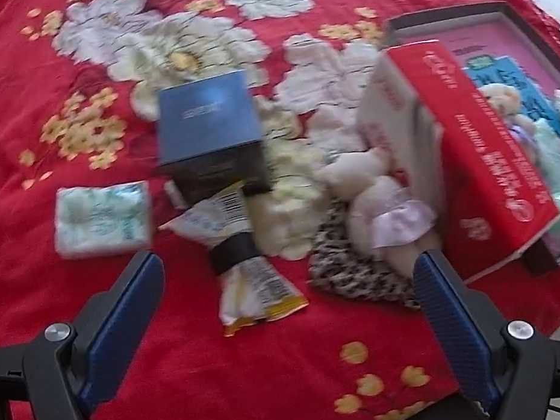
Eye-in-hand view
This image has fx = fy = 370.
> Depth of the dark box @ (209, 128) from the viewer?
25.8 cm
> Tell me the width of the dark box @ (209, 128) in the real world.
7.5 cm
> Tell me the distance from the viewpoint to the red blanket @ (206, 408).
20.4 cm
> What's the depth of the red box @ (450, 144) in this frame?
23.3 cm
